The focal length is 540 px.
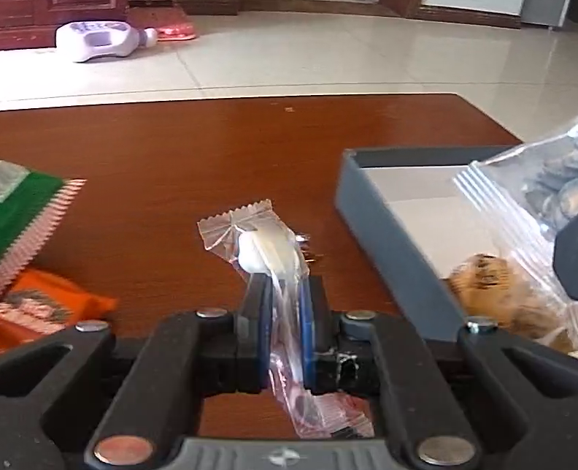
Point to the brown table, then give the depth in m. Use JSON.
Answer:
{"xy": [157, 148], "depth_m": 0.380}

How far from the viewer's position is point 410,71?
1.910 metres

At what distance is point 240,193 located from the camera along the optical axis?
0.355 m

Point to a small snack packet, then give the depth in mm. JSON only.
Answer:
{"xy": [489, 278], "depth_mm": 253}

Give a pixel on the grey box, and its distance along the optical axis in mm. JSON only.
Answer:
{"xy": [364, 187], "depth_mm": 320}

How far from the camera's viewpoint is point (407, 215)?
1.147 feet

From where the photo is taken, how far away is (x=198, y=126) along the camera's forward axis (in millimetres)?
412

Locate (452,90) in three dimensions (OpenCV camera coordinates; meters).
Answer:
(0.589, -0.506, 1.829)

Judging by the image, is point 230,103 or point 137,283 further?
point 230,103

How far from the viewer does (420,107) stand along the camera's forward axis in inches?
20.12

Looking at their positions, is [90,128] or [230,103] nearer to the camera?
[90,128]

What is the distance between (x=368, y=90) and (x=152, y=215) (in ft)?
4.854

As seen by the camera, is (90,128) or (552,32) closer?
(90,128)

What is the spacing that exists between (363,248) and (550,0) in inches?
133.47

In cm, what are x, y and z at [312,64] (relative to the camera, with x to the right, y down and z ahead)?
(8.3, -58.8, 181.6)

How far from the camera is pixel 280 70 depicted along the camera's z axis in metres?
1.721

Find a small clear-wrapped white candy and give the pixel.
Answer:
(261, 247)

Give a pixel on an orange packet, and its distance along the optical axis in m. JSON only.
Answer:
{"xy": [40, 312], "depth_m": 0.217}

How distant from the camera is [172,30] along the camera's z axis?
5.810 ft

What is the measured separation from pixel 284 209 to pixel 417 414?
28.1cm

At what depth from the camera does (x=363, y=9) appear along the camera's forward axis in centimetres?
253.5

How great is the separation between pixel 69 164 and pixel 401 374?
12.58 inches
